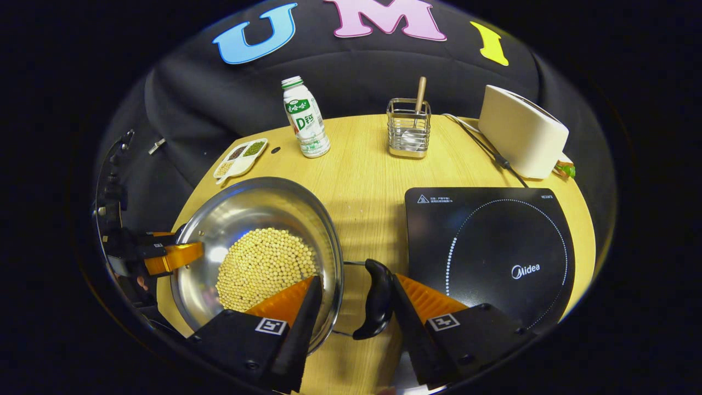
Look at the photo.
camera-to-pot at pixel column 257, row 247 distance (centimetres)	21
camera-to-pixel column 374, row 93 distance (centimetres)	51
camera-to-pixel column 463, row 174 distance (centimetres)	27
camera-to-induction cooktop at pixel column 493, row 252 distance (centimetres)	13
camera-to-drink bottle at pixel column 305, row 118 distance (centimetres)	29
